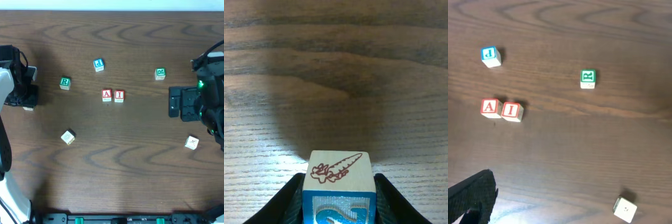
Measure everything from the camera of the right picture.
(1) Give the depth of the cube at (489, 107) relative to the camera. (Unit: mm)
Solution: 414 millimetres
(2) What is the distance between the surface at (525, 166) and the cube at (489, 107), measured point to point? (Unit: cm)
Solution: 13.3 centimetres
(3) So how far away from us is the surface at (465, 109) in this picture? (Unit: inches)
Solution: 17.8 inches
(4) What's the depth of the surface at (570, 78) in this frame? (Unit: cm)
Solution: 44.6 centimetres
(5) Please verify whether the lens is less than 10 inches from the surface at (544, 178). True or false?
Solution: false
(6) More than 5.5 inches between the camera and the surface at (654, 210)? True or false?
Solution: true
